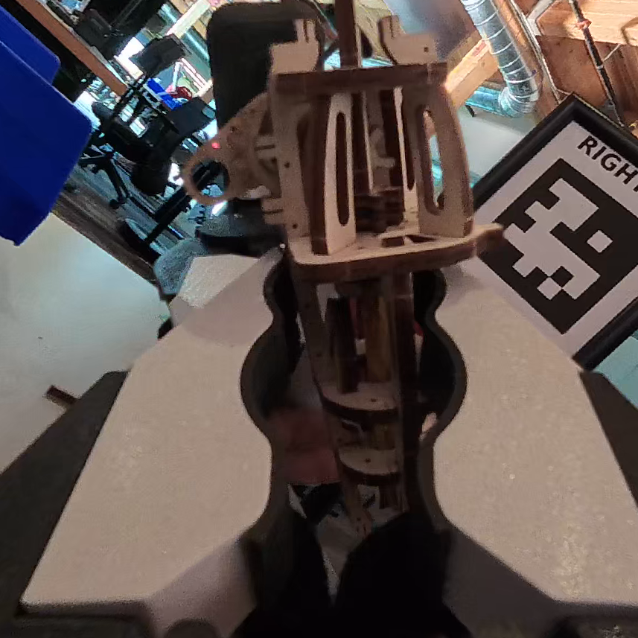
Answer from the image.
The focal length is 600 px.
How far is it from the spot at 59,624 over to the spot at 333,575, in inches?
=> 9.3
Depth-wise, the spot at 173,154 or the spot at 161,604: which comes first?
=> spot at 161,604
The spot at 161,604 from the spot at 173,154, distance, in inches?
=> 180.7
Identify the one closer to the camera: the spot at 125,566 or the spot at 333,575.
=> spot at 125,566
Camera distance of the spot at 59,624, in inches?
=> 2.5
